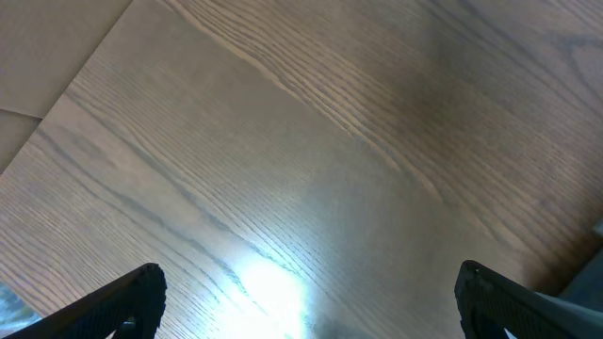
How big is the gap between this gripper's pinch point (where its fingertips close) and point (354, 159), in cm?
31.0

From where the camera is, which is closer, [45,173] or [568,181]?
[568,181]

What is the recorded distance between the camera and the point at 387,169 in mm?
390

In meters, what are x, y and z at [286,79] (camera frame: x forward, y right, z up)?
(0.411, -0.023, 0.121)

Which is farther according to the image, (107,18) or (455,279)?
(107,18)

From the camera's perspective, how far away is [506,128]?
38.1cm

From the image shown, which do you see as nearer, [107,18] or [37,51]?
[37,51]

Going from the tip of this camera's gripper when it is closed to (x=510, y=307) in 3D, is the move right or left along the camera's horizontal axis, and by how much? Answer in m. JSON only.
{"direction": "right", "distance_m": 0.049}

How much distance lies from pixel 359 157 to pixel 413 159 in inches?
2.66

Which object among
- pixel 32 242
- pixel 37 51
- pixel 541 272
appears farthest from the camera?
pixel 32 242

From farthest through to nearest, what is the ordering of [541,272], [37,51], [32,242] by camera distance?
[32,242]
[37,51]
[541,272]

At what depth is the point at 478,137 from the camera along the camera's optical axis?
15.10 inches

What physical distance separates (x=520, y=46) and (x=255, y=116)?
353mm

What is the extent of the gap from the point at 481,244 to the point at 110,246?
1.587ft

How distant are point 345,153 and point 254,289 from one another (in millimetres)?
211

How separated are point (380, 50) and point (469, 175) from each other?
19.8 centimetres

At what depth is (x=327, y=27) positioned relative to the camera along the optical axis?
41.2cm

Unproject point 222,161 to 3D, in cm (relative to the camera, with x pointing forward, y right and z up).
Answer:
(40.9, -10.9, 1.1)

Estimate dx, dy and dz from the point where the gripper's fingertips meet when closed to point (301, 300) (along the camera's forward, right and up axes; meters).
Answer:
(0.291, -0.003, -0.132)

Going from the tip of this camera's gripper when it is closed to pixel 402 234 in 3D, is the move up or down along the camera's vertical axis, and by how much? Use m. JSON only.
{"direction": "down", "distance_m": 0.046}

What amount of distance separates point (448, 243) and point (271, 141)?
0.846 feet

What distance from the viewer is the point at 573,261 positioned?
36.3 centimetres

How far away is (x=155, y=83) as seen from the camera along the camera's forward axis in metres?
0.43

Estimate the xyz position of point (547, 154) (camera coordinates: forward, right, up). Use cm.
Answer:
(37.5, 30.2, 1.9)

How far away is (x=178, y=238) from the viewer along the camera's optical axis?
406mm

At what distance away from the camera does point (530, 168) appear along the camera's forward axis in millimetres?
375

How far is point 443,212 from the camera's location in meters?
0.38
